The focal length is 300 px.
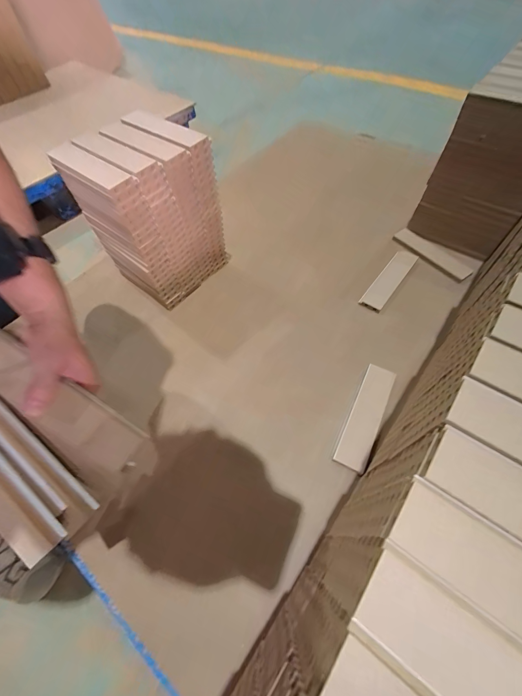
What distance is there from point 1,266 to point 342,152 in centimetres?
99.1

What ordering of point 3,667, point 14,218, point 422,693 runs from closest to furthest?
point 14,218
point 3,667
point 422,693

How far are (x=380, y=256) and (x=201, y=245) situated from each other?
1.684ft

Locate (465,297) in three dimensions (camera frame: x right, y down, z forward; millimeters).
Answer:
(390, -95, 564)

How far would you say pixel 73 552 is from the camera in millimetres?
397

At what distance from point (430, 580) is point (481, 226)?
28.83 inches

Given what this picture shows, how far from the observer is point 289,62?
5.177 feet

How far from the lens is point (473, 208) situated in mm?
563

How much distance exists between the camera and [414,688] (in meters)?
0.59

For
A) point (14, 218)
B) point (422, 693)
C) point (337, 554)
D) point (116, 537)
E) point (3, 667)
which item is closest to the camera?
point (14, 218)

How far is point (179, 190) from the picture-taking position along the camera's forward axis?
0.46 metres

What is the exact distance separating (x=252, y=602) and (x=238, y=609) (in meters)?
0.02

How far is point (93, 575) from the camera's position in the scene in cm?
38.5

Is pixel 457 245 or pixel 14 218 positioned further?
pixel 457 245

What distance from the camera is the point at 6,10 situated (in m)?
1.17

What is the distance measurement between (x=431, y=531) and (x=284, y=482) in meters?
0.48

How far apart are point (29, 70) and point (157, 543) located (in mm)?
1841

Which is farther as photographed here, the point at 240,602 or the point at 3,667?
the point at 3,667

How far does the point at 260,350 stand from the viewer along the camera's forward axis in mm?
547

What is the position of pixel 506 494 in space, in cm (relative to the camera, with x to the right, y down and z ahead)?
(55.4, 33.1, 66.7)

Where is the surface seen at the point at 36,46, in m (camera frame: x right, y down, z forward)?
(-0.941, -1.262, 1.244)

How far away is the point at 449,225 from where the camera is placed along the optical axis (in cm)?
60.7

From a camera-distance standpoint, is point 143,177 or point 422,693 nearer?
point 143,177
